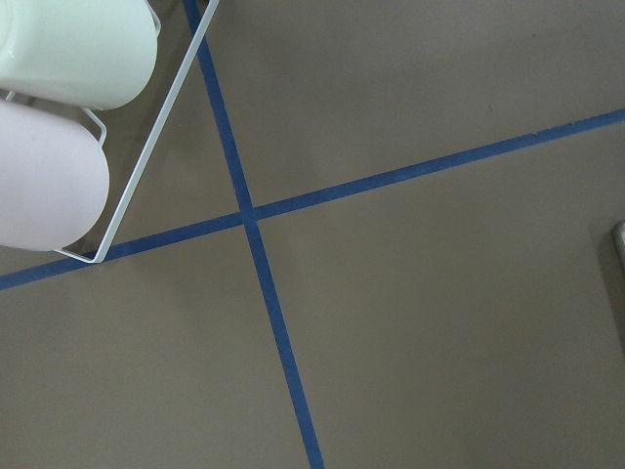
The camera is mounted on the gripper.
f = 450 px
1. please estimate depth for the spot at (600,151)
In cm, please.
36.0cm
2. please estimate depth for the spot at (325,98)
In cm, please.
34.7cm
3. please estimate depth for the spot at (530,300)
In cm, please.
34.8cm
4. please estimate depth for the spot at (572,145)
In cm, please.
35.9cm
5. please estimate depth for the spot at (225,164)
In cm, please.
33.8cm
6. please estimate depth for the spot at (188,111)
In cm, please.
33.9cm
